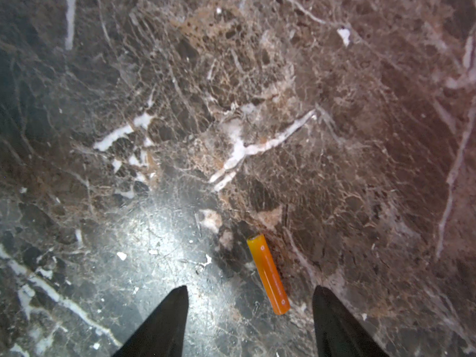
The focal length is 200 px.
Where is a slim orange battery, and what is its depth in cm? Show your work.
Position in the image: (258, 243)
Endpoints: (254, 237), (284, 313)
Apparent span = √((284 − 254)² + (313 − 237)²) = 82 px
Actual span ≈ 4.4 cm
Distance = focal length × actual span ÷ apparent span = 200 × 4.4 ÷ 82 = 10.7 cm
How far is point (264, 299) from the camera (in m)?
0.122
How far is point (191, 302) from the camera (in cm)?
12.4
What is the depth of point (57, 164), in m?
0.121
